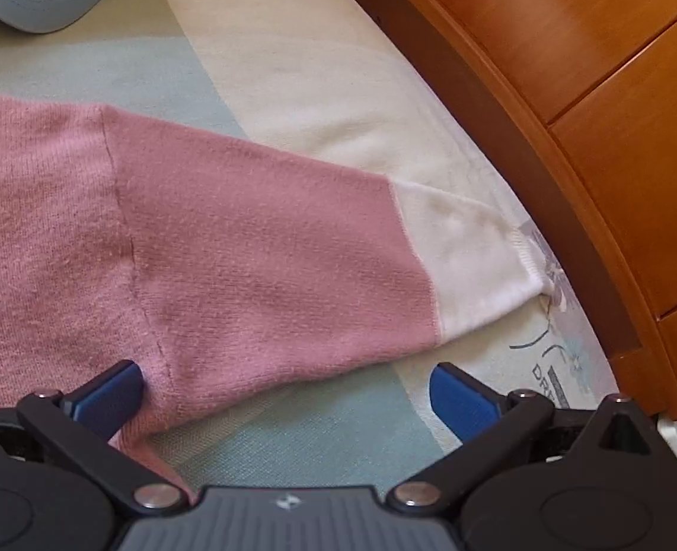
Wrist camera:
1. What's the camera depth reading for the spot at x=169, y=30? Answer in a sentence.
The picture puts the spot at x=169, y=30 at a depth of 10.3 inches.
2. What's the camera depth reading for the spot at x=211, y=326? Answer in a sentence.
The picture puts the spot at x=211, y=326 at a depth of 7.0 inches.
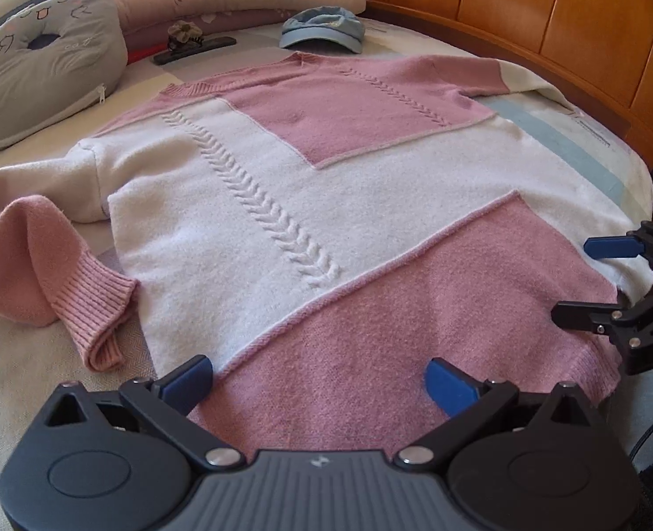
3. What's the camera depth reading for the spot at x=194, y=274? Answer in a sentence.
The picture puts the spot at x=194, y=274 at a depth of 7.0 inches.
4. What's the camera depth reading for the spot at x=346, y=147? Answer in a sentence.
The picture puts the spot at x=346, y=147 at a depth of 10.1 inches.
